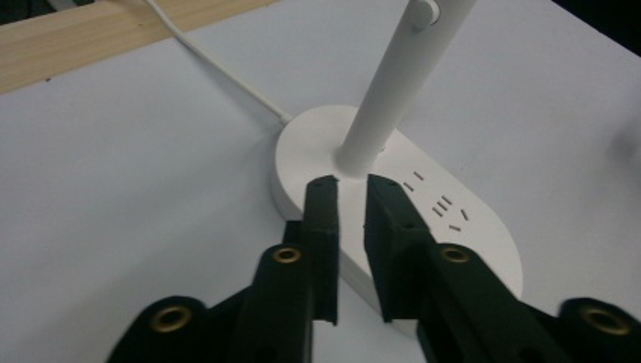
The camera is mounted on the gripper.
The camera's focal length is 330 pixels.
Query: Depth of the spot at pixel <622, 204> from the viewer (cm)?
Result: 29.4 centimeters
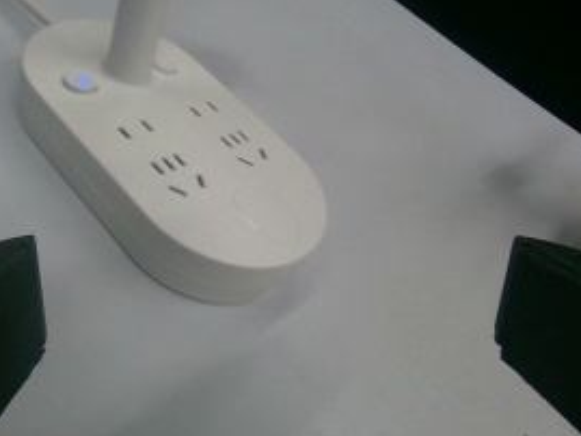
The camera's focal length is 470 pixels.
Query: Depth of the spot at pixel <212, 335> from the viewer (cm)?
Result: 19.1 centimeters
